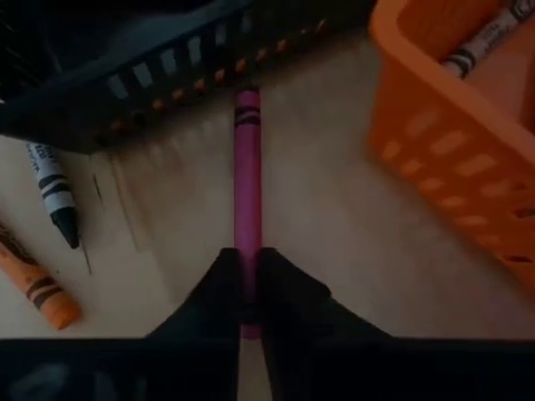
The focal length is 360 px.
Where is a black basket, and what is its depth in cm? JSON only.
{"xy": [39, 74], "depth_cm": 11.6}
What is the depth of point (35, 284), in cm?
10.7
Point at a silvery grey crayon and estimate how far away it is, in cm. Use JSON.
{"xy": [55, 187], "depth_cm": 11.2}
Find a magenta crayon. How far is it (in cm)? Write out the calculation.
Pixel: (247, 111)
Edges: (247, 88), (247, 302)
Size in pixels = 302 - 88 = 214 px
Actual size ≈ 6.6 cm
Depth = focal length · actual size / size in pixels = 360 · 6.6 / 214 = 11.1 cm
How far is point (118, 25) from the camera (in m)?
0.129
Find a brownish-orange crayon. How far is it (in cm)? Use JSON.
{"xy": [49, 299], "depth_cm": 10.5}
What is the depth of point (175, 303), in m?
0.108
